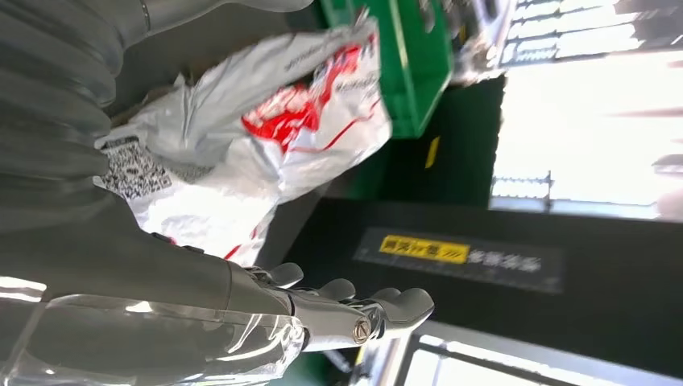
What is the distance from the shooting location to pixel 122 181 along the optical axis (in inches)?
8.59

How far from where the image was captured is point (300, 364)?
536mm
